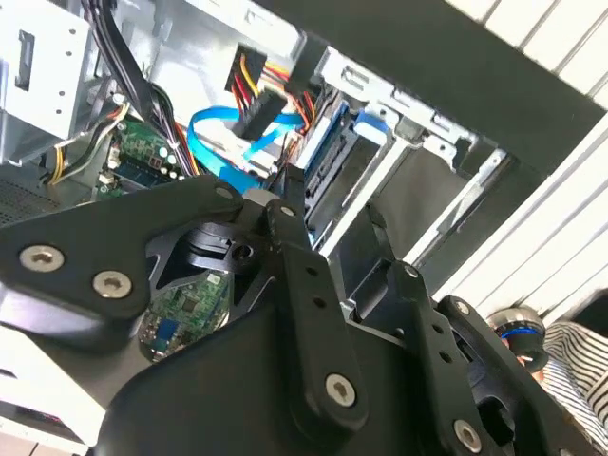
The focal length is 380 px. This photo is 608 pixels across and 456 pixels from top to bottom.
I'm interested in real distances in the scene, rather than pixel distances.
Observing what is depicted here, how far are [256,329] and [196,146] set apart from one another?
0.375ft

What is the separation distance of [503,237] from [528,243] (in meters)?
0.029

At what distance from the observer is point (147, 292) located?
0.071 meters

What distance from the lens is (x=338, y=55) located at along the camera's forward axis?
159 mm

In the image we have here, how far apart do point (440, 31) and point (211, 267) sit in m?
0.127

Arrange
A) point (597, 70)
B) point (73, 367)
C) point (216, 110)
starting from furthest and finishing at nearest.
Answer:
point (597, 70) > point (216, 110) > point (73, 367)

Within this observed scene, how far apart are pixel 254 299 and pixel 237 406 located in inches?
1.66

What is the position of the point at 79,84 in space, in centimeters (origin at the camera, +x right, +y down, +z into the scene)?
(-10.9, -6.9, 18.1)

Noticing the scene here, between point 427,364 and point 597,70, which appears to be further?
point 597,70

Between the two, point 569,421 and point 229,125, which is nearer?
point 569,421

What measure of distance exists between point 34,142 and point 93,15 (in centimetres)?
9.0

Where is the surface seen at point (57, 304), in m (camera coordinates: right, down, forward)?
(-0.040, 0.013, 0.061)

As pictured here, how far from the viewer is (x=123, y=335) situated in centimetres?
6.7

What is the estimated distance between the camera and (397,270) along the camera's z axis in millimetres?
123

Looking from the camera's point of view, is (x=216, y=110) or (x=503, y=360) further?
(x=216, y=110)

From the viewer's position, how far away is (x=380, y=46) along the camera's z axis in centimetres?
15.2

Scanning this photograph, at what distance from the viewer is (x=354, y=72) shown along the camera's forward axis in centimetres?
16.3

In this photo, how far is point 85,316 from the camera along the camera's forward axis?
0.062 metres

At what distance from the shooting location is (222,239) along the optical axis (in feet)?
0.348

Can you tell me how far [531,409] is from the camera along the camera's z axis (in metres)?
0.088

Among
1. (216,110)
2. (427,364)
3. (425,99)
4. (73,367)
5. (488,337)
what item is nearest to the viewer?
(73,367)

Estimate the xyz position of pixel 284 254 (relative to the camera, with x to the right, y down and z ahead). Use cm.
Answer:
(-0.5, 0.7, 9.5)
